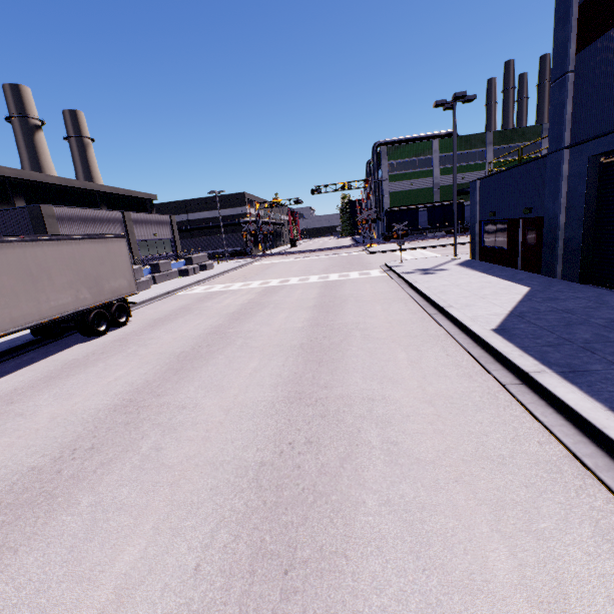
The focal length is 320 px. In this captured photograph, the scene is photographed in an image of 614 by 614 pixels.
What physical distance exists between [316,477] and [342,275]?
732 inches

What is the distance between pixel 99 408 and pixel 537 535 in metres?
7.69

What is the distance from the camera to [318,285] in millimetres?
19210

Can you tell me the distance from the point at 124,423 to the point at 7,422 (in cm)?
284

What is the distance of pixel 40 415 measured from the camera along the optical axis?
6.88 meters

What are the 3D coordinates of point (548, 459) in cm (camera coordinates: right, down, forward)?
(311, 196, 415)

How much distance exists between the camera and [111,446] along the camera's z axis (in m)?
5.48

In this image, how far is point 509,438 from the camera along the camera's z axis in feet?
15.1

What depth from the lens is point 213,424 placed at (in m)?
5.80

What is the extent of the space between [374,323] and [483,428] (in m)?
5.99

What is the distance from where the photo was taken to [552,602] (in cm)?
266

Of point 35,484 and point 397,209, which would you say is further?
point 397,209

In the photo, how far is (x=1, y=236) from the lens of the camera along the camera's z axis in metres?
9.42

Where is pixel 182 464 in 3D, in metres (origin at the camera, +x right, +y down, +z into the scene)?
(-1.87, 2.36, 4.83)

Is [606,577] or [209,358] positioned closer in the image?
[606,577]

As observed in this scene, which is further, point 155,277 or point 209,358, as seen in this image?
point 155,277

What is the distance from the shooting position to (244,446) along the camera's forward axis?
5092 mm

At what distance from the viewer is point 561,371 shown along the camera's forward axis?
5.77m

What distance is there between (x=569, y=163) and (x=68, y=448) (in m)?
17.2

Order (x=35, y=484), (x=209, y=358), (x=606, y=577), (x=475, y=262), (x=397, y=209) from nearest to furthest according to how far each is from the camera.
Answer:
(x=606, y=577)
(x=35, y=484)
(x=209, y=358)
(x=475, y=262)
(x=397, y=209)

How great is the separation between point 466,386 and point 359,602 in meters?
4.34

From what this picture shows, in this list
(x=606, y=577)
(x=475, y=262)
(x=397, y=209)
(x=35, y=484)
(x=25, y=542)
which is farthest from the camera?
(x=397, y=209)

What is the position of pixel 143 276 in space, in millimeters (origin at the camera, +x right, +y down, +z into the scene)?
(-13213, -2449, 25916)
